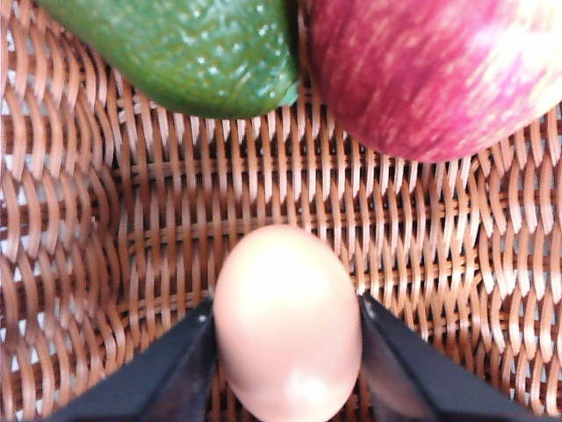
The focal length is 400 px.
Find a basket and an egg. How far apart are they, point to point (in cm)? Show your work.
Basket: pixel (129, 195), depth: about 13.4 cm
Egg: pixel (285, 307), depth: about 9.7 cm
Offset in the image plane: about 6.0 cm
Depth offset = 13.4 - 9.7 = 3.7 cm
Total distance = sqrt(offset in the image plane^2 + depth offset^2) = sqrt(6.0^2 + 3.7^2) = 7.0 cm
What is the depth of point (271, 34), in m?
0.10
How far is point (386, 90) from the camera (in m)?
0.09
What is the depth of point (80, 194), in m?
0.12
